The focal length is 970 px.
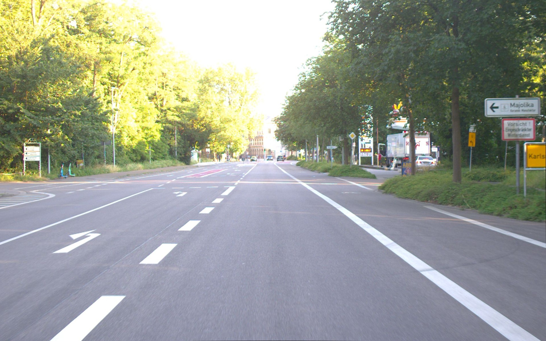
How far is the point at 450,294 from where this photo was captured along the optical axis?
1095cm

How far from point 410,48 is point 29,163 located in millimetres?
46404

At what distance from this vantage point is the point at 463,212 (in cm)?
2748

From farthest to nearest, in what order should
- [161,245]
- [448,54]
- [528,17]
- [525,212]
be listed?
[528,17], [448,54], [525,212], [161,245]

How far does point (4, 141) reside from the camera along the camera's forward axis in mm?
69554

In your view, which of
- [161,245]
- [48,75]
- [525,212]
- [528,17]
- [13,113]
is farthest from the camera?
[13,113]

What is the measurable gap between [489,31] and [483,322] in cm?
2020

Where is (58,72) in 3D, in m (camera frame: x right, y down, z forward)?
(-14.61, -6.44, 67.00)

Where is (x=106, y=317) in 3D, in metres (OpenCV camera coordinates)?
(-1.55, 1.41, 9.19)

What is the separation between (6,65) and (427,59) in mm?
45379

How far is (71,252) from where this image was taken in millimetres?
15768

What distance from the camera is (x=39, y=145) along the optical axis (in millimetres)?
69349

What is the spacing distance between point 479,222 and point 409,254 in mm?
8516

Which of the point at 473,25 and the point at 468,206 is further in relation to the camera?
the point at 473,25

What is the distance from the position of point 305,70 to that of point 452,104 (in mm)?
40258

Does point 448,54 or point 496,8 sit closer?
point 448,54

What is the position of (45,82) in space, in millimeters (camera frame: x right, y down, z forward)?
(-16530, -6180, 71424)

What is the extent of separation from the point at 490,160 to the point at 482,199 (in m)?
45.7

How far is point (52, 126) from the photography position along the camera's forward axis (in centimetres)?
6760

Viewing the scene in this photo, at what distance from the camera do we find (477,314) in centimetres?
955

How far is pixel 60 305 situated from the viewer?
9983 mm

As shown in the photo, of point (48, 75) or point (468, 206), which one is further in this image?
point (48, 75)

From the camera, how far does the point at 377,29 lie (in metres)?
30.1
